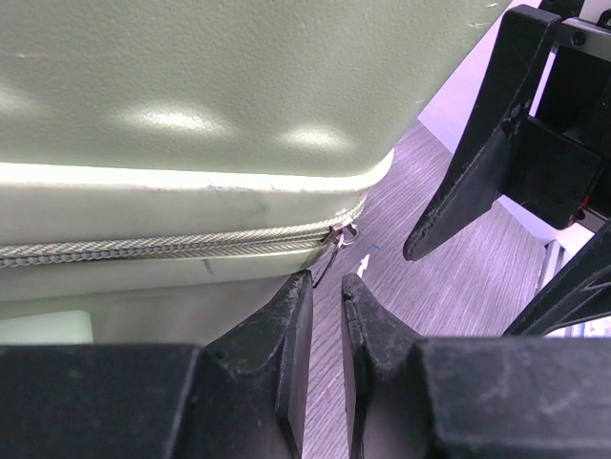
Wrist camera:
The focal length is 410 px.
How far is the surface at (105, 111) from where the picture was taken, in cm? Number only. 6.6
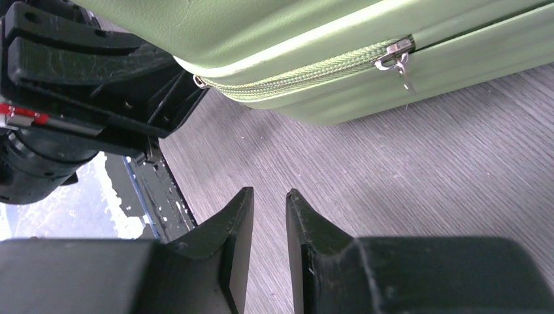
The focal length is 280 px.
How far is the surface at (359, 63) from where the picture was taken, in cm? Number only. 10.3
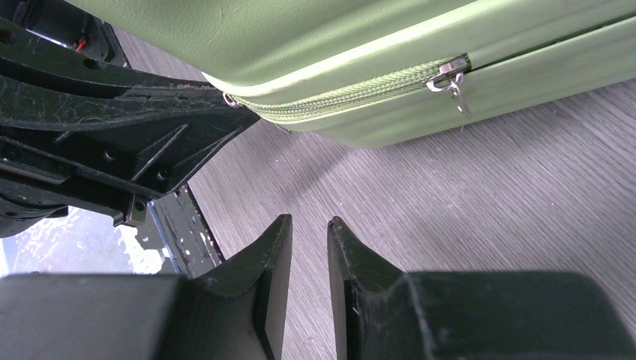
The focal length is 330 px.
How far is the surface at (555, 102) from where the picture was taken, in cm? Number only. 19.6
